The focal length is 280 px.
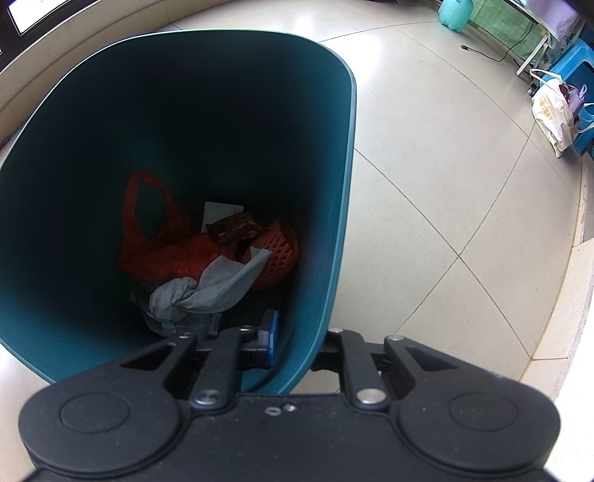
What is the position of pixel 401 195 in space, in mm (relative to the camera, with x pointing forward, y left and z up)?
(462, -180, 107)

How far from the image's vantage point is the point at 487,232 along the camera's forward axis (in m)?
0.463

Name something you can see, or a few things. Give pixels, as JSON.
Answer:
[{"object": "orange plastic bag", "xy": [156, 241]}, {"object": "brown wrapper", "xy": [233, 228]}, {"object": "orange foam net", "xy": [278, 252]}, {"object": "crumpled grey paper towel", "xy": [208, 289]}]

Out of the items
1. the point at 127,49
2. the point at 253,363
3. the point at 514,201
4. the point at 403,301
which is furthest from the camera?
the point at 514,201

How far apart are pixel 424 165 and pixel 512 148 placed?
0.375 meters

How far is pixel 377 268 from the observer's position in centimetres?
41.6

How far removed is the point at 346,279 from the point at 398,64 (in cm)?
64.6

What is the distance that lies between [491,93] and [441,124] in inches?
15.91

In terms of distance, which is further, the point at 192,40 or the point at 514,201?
the point at 514,201

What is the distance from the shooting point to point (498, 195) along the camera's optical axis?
1.640ft

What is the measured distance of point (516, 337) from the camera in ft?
1.324

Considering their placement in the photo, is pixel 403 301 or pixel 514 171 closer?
pixel 403 301

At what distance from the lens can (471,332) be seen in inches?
15.66

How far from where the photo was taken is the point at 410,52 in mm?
648

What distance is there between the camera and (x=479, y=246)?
45.1cm

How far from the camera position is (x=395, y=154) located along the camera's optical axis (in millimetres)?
492

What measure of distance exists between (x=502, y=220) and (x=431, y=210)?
0.654 ft

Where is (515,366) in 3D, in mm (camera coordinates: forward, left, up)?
(386, -418, -217)
